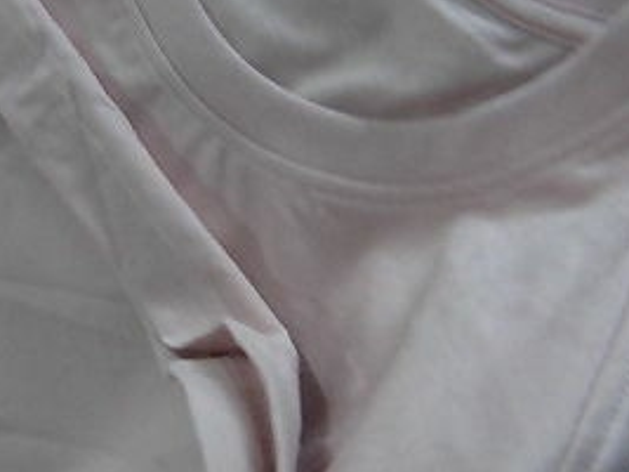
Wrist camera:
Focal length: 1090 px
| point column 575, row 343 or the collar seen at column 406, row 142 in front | Point column 575, row 343. |
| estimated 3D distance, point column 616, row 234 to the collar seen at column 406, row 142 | 0.056 m. |
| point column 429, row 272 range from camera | 0.268 m. |
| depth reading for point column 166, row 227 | 0.290 m. |
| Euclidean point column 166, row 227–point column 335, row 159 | 0.049 m. |
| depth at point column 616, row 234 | 0.247 m. |
